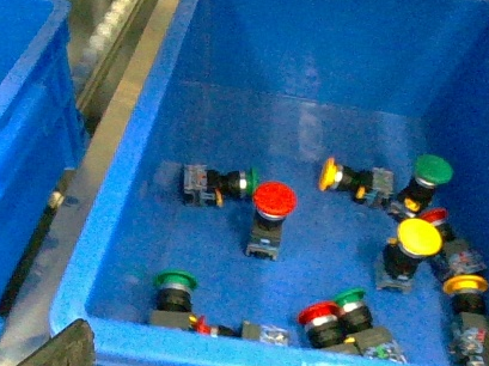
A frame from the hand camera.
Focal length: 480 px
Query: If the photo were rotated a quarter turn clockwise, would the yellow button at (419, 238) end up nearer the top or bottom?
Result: Bottom.
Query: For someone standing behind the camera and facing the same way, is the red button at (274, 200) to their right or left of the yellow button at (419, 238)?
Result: Left.
